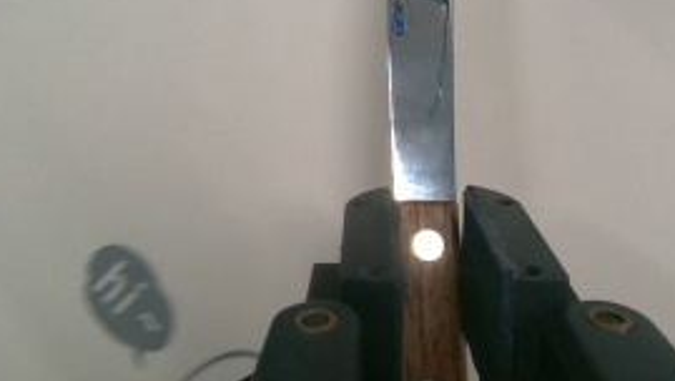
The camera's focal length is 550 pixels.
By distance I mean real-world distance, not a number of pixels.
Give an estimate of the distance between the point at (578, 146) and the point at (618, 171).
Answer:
It comes to 0.012 m.
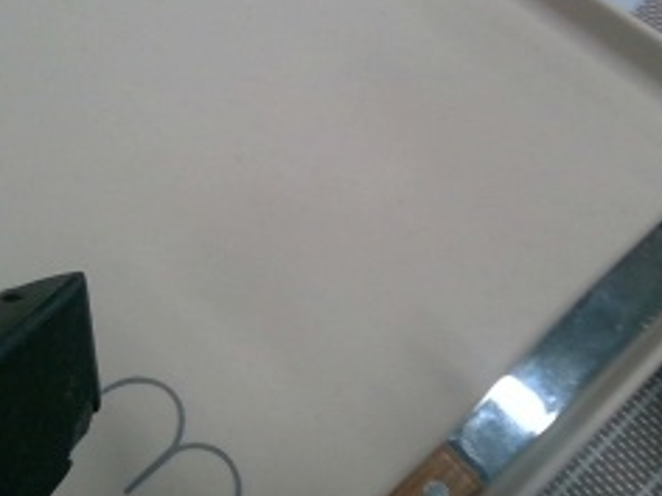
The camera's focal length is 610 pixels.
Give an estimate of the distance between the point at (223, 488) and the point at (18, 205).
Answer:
It comes to 0.103 m.
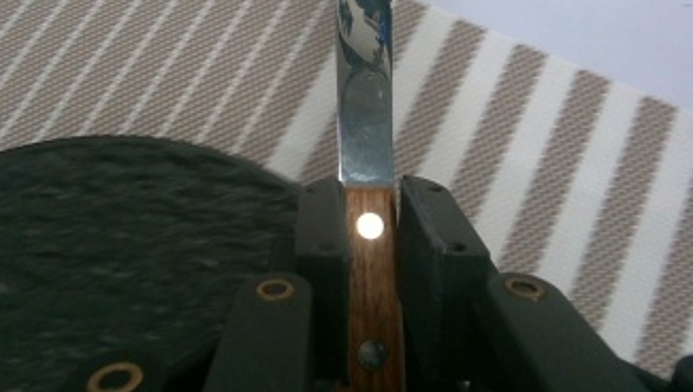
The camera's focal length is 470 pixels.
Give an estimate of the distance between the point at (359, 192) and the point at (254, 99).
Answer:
It comes to 0.074 m.
